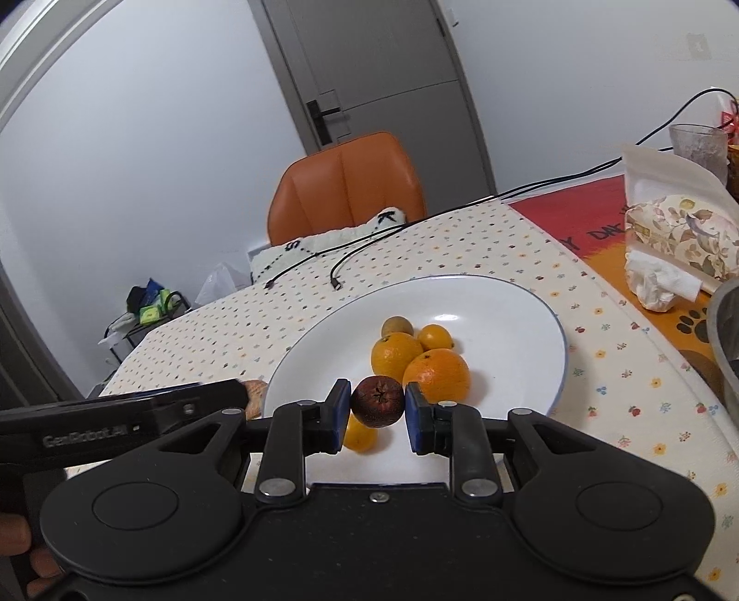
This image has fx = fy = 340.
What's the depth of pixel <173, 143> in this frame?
56.9 inches.
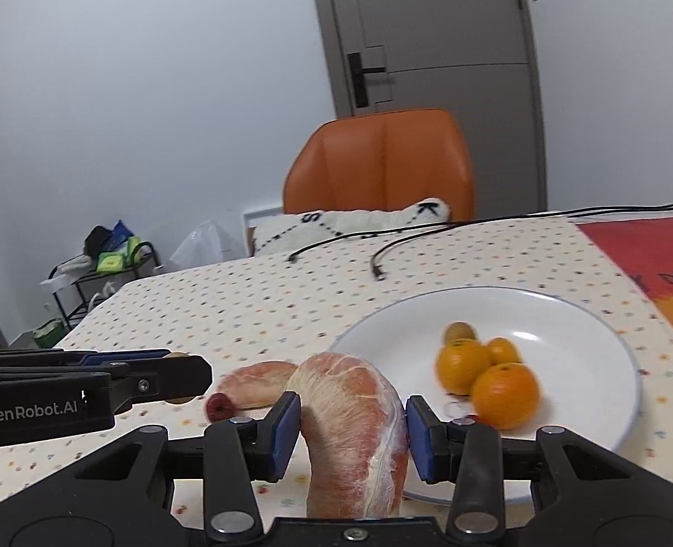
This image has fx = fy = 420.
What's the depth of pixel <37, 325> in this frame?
88.8 inches.
